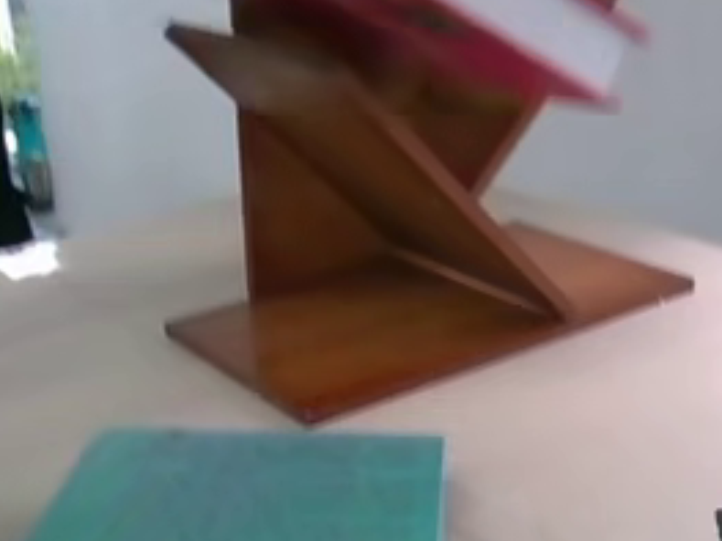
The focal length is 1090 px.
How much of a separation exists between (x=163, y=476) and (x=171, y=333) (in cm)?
20.5

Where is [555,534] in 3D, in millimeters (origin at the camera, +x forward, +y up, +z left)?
(423, -103, -76)

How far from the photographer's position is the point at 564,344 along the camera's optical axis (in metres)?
0.60

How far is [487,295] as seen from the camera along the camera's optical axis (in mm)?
655

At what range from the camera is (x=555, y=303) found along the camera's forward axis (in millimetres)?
603

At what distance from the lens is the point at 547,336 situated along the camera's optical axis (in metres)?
0.60

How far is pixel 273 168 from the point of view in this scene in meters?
0.66

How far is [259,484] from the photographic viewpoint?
420mm

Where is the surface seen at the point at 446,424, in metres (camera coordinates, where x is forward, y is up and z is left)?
(0.515, -0.073, -0.040)

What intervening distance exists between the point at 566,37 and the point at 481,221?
0.449ft

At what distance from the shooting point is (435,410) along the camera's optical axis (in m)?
0.53

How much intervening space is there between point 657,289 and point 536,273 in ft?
0.36

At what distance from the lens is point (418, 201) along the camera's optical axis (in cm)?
59.3

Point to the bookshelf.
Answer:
(418, 234)
